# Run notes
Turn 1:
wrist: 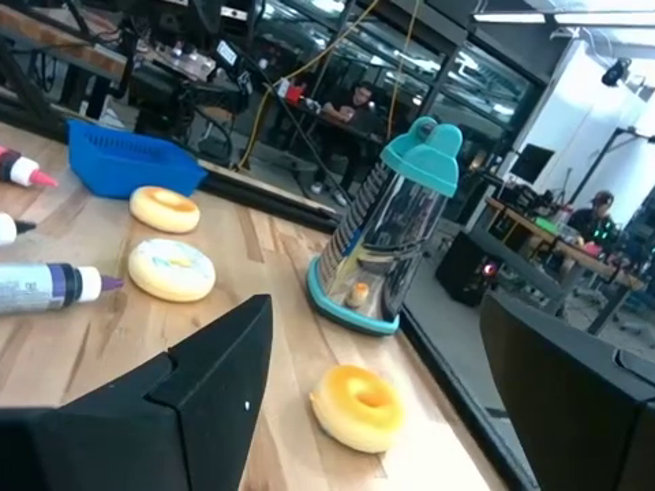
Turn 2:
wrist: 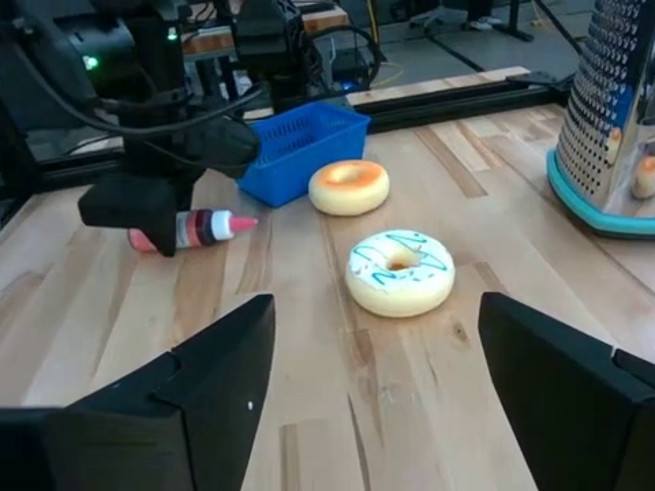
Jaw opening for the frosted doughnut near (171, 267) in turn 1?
The real-world width of the frosted doughnut near (171, 267) in turn 1 is close to 7.7cm.
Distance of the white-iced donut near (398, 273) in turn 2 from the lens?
The scene depth at the white-iced donut near (398, 273) in turn 2 is 31.8cm.
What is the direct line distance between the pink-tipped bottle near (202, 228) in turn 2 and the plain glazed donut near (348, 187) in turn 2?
Measured point to point, the pink-tipped bottle near (202, 228) in turn 2 and the plain glazed donut near (348, 187) in turn 2 are 14.4cm apart.
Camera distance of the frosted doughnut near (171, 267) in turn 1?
Relative to the camera, the frosted doughnut near (171, 267) in turn 1 sits at a depth of 41.2cm.
